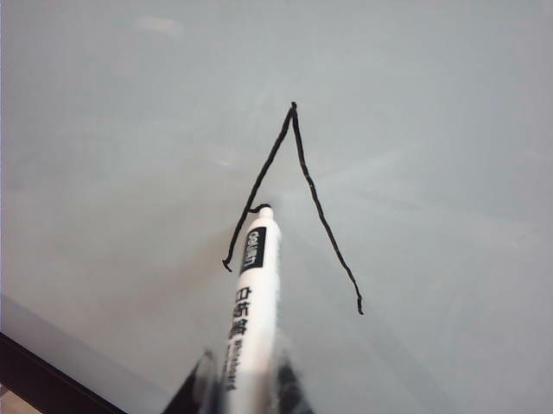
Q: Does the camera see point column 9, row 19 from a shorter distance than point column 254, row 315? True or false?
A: false
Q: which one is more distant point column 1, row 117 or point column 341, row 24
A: point column 1, row 117
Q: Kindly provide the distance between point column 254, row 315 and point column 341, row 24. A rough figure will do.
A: 6in
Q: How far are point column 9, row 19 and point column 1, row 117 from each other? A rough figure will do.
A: 3in
